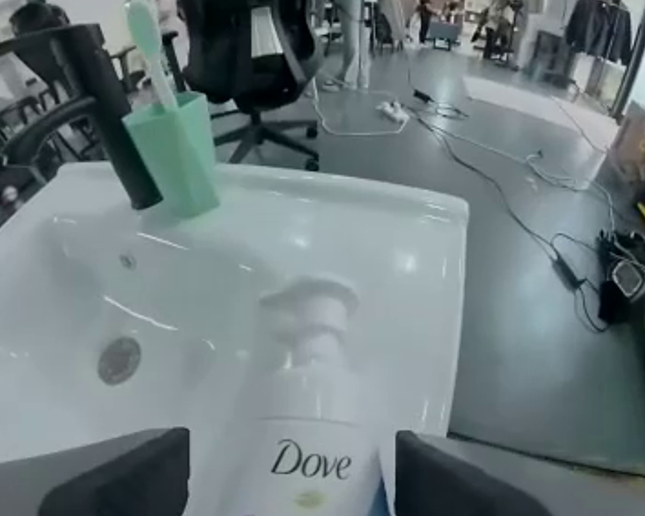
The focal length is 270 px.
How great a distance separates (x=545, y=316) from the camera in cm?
78.9

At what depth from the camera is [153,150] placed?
0.599 feet

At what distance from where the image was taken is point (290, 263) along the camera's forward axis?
0.675ft

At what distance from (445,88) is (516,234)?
210.8 centimetres

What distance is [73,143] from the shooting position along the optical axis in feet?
5.776

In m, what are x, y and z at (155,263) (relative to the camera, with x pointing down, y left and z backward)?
(0.002, 0.151, -0.224)

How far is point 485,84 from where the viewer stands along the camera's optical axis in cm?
277.7

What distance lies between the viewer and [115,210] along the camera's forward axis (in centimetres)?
28.0

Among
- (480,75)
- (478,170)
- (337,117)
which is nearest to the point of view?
(478,170)

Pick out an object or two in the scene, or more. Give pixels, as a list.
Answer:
- drain (121, 361)
- white sink (30, 321)

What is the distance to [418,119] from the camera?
1776mm

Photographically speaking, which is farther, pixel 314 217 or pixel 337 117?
pixel 337 117

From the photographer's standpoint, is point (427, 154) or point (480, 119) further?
point (480, 119)

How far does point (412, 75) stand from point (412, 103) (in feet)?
3.457

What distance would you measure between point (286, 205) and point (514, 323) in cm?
86.5

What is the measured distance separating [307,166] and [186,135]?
111.4cm

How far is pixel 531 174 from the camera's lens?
4.520ft

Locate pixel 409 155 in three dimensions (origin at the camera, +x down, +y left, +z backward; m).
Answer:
(-0.529, -0.448, -1.401)
